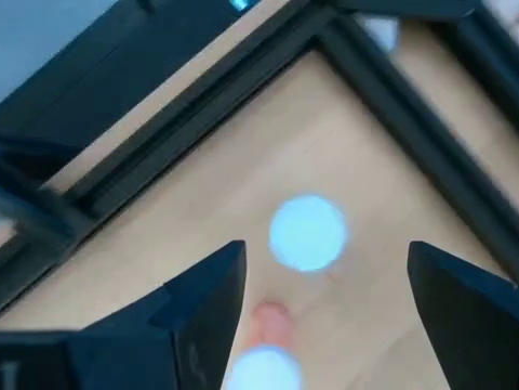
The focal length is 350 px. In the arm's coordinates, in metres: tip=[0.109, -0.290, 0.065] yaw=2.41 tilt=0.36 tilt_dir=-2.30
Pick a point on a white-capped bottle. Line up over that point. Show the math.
White-capped bottle: pixel (307, 230)
Where the gripper would land: (332, 248)
Gap right in the picture ≈ -0.009 m
Gap up in the picture ≈ 0.007 m
Picture right, in the arm's axes = (cos(yaw), sin(yaw)) = (cos(2.41), sin(2.41)) = (-0.744, 0.668)
Picture up, in the arm's axes = (-sin(yaw), cos(yaw)) = (-0.668, -0.744)
Move = gap right * picture right + gap up * picture up = -0.009 * (-0.744, 0.668) + 0.007 * (-0.668, -0.744) = (0.002, -0.011) m
Target = tip + move = (0.109, -0.290) + (0.002, -0.011) = (0.111, -0.301) m
Distance to move = sqrt(0.002^2 + (-0.011)^2) = 0.011 m
Lined up to begin with (within 0.02 m)? 0.011 < 0.02, so yes
